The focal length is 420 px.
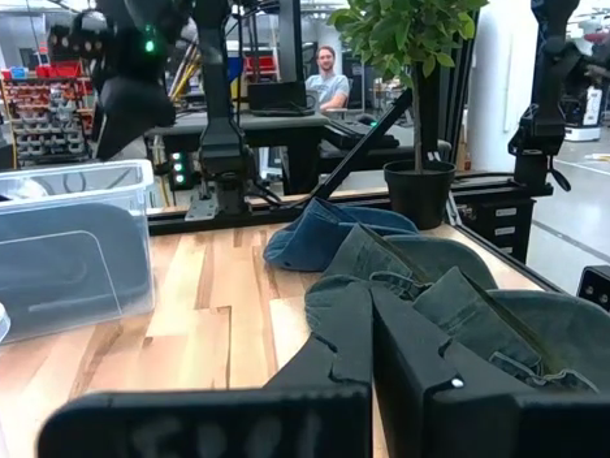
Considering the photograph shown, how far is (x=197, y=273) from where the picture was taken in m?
0.591

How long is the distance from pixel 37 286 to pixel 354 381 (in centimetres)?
50.5

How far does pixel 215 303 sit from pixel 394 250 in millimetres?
245

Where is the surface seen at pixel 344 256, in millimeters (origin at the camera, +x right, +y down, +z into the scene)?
(56, 40, 594)

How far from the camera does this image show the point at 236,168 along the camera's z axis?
72.6 centimetres

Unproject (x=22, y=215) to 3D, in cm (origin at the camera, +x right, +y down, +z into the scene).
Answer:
(-28.3, -1.4, 44.1)

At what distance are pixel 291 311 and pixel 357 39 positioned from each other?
446mm

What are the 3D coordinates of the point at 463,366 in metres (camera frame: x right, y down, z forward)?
(0.025, 0.021, 0.064)

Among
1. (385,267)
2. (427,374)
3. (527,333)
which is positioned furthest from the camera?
(385,267)

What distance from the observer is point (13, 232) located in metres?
0.444

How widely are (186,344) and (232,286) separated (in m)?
0.125

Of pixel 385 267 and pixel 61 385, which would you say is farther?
pixel 385 267

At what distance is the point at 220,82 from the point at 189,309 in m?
0.357

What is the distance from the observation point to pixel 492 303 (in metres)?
0.361

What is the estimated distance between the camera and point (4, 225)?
439 mm

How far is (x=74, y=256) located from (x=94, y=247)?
0.84 inches

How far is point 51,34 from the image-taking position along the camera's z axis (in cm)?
39.1

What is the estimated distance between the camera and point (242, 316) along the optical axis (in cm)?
48.4

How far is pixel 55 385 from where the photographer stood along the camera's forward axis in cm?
39.8

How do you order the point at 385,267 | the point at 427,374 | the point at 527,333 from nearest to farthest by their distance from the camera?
the point at 427,374 → the point at 527,333 → the point at 385,267

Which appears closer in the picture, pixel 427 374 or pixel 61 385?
pixel 427 374

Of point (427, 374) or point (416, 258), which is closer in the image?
point (427, 374)

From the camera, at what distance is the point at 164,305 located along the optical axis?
0.515m
